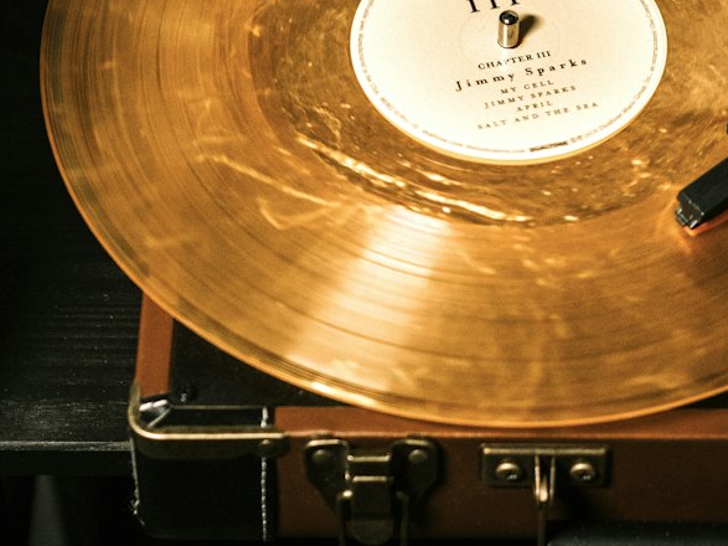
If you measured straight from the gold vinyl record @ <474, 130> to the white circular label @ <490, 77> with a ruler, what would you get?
Roughly 0.024 m
